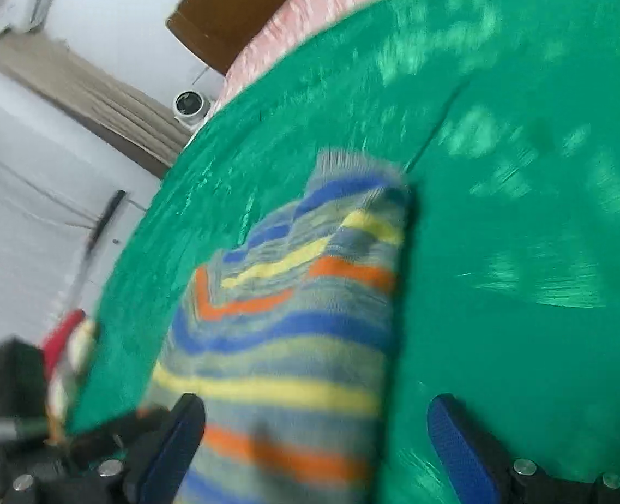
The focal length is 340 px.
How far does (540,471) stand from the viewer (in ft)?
0.179

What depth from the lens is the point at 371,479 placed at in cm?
9.9

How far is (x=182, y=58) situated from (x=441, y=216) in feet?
7.248

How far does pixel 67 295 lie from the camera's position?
218.9 cm

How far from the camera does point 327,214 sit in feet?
0.580

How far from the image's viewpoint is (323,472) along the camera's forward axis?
0.323 feet

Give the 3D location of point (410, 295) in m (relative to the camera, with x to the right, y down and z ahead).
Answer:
(0.042, 0.018, 0.137)

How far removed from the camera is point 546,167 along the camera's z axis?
0.121 m

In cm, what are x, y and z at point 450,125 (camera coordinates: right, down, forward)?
(8.4, -8.1, 18.4)

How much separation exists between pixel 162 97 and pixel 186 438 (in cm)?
252.8

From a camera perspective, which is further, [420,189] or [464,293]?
[420,189]

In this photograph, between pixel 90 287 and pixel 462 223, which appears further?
pixel 90 287

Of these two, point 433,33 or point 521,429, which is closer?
point 521,429

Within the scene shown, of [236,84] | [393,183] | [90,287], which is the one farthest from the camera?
[90,287]

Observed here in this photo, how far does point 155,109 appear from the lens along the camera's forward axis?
2.126 meters

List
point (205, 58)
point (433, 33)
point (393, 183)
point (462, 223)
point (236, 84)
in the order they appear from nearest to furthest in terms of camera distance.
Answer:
point (462, 223) → point (393, 183) → point (433, 33) → point (236, 84) → point (205, 58)

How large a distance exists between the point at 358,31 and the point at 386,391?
58.3 cm

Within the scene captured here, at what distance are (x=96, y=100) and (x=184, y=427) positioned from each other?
2.540m

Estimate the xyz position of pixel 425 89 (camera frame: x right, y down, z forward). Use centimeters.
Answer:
(8.8, -13.0, 23.0)

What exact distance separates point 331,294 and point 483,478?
8.8 cm

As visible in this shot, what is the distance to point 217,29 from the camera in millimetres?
1459

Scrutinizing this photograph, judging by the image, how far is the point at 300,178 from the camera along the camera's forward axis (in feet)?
0.926

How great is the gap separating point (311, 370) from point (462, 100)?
7.53 inches
